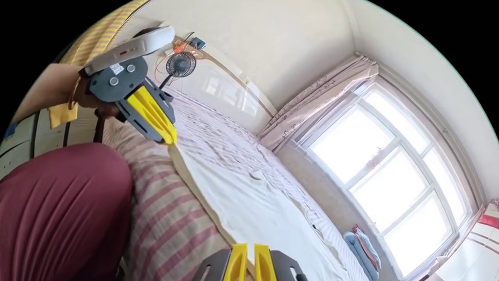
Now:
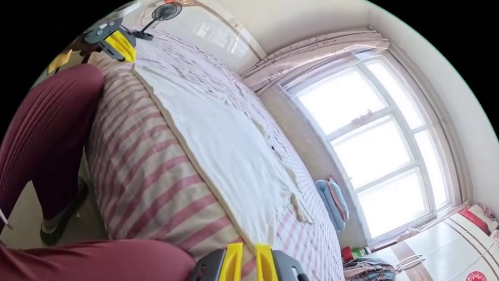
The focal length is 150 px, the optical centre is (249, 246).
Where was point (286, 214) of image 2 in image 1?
out of view
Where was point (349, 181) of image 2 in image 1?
[374, 227]
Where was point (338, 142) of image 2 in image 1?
[356, 188]
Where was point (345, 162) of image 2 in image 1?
[367, 207]
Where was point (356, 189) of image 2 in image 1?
[382, 232]
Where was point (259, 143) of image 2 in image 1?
[308, 233]
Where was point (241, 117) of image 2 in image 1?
[285, 203]
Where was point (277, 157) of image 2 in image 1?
[320, 238]
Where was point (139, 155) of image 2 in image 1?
out of view
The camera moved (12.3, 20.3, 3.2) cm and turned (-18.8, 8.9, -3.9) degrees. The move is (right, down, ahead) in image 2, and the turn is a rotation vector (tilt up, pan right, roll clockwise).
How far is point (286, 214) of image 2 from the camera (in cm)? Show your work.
In image 1: out of view, so can't triangulate
Depth by eye ≈ 48.8 cm
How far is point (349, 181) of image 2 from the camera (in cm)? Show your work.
In image 1: (374, 227)
Lens distortion: too large to triangulate
Depth by eye ≈ 200.4 cm
